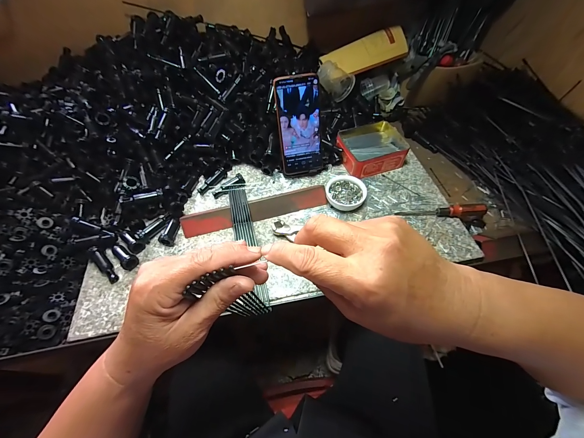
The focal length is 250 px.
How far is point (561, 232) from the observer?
0.416 metres

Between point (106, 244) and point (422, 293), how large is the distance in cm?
46.6

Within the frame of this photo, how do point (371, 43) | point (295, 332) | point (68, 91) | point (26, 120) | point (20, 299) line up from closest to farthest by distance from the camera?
point (20, 299) < point (26, 120) < point (68, 91) < point (371, 43) < point (295, 332)

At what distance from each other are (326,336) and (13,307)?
0.848 metres

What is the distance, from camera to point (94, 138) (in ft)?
1.498

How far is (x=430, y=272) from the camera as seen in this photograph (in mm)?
152

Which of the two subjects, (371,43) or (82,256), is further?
(371,43)

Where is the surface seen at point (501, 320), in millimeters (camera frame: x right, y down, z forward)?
(131, 64, 159)

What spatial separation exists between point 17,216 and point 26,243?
54 mm

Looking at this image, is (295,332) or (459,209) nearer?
(459,209)

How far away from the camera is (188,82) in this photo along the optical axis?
52.4 cm

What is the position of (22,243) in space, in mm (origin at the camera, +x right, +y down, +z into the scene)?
(-423, 38, 398)

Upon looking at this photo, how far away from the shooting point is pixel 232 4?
0.570 m

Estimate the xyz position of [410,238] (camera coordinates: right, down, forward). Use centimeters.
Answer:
(7.5, 1.2, 15.9)

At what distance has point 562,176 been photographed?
0.457 metres

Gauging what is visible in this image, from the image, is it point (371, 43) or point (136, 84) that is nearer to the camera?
point (136, 84)

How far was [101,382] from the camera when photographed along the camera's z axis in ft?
0.597

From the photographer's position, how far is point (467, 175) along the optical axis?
0.558 meters

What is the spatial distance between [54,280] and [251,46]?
562mm

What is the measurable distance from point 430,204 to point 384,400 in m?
0.354

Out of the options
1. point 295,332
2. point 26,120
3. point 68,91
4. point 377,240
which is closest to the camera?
point 377,240

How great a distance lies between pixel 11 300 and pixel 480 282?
22.69 inches

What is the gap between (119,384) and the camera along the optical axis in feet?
0.585
